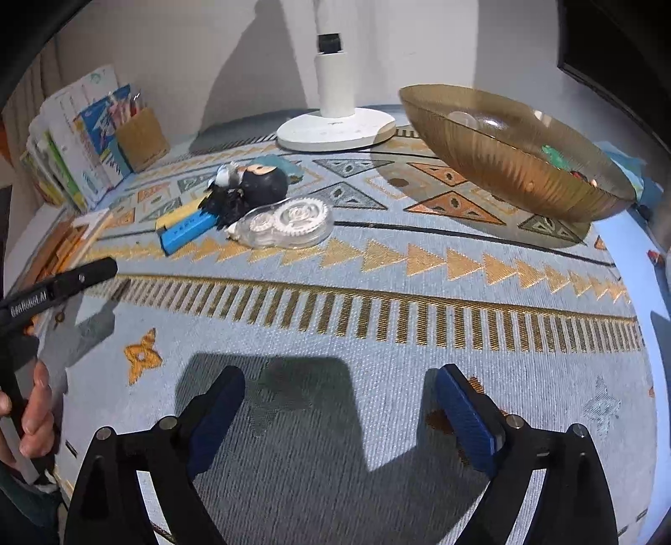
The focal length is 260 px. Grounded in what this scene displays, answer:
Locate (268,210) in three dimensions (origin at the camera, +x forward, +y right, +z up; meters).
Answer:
(0.182, -0.052, 0.065)

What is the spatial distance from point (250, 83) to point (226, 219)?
342 mm

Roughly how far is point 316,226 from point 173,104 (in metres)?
0.510

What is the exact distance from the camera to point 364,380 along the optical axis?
0.391 ft

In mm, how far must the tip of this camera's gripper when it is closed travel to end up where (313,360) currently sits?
14

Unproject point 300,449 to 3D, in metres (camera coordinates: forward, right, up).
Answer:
(0.102, -0.017, -0.069)

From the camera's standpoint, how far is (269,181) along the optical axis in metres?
0.177

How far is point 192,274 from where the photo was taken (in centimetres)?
17.2

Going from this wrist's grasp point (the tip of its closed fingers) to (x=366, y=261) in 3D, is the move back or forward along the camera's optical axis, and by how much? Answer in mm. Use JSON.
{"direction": "forward", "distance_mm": 33}

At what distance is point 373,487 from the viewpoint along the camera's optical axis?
3.52 inches

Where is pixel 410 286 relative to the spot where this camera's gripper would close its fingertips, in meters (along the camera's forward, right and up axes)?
(0.018, 0.041, 0.042)

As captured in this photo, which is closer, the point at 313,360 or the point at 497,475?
the point at 497,475

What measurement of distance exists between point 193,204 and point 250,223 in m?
0.091

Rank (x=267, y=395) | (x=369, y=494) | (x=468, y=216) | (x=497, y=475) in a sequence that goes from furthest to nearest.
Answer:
1. (x=468, y=216)
2. (x=267, y=395)
3. (x=369, y=494)
4. (x=497, y=475)

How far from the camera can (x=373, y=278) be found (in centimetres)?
15.4

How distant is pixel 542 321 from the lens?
123 millimetres

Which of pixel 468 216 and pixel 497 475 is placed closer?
pixel 497 475

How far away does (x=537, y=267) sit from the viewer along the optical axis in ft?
0.480

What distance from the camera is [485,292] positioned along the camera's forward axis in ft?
0.459

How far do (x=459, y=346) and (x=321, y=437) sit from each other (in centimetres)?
8.2

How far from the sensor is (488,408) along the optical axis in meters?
0.073

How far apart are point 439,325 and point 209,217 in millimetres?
195

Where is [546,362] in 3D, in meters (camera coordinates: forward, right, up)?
(0.109, 0.119, -0.038)

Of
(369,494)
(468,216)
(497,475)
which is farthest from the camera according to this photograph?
(468,216)

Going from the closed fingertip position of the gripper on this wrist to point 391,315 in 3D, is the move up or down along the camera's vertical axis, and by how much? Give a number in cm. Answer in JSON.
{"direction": "up", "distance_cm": 2.6}

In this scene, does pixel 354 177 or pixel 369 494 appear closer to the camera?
pixel 369 494

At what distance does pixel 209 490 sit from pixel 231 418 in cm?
5.0
